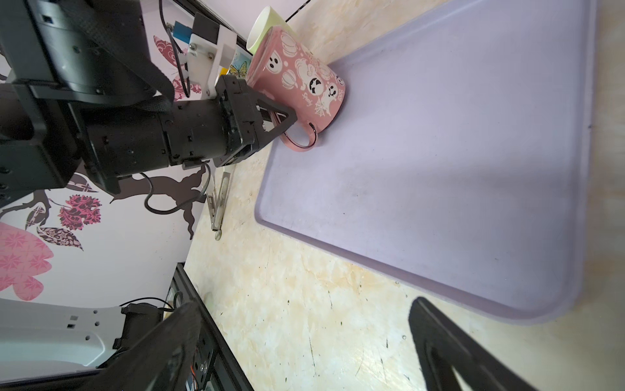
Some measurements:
Q1. What lateral offset do the fingertips have to make up to be aligned with the upside-down mug near (300, 79)? Tell me briefly.
A1. About 0.8 centimeters left, I think.

Q2. What's the offset between my fingertips and the tray near (473, 169), per axis of my own frame? Tell me briefly.
A2. About 13.8 centimeters right, 2.0 centimeters up and 10.7 centimeters forward.

Q3. In the wrist cam, what up/down offset separates the end effector's pointing axis from the upside-down mug near (300, 79)? Answer in a sentence.
A3. Moving 7.9 centimeters up aligns it.

